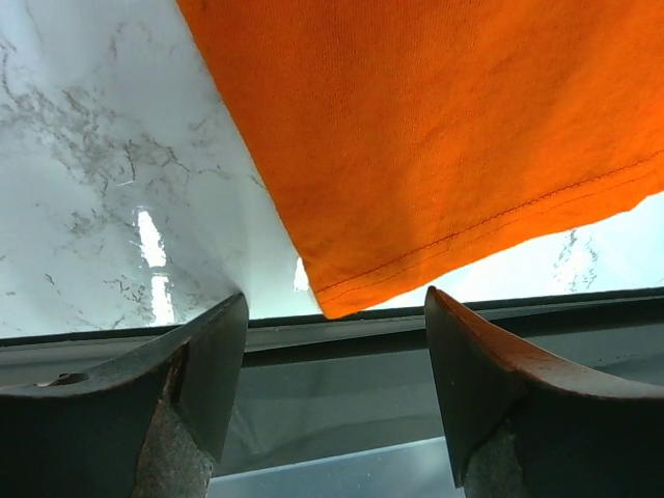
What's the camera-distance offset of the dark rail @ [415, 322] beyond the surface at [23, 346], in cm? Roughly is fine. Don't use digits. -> five centimetres
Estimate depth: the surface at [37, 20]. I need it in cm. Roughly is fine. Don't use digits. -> eight centimetres
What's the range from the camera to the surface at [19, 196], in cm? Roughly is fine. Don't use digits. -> ten centimetres
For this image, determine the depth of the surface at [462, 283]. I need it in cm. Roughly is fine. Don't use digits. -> eighteen centimetres
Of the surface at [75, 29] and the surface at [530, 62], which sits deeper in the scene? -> the surface at [530, 62]
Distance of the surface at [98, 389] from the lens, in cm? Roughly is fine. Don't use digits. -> six centimetres
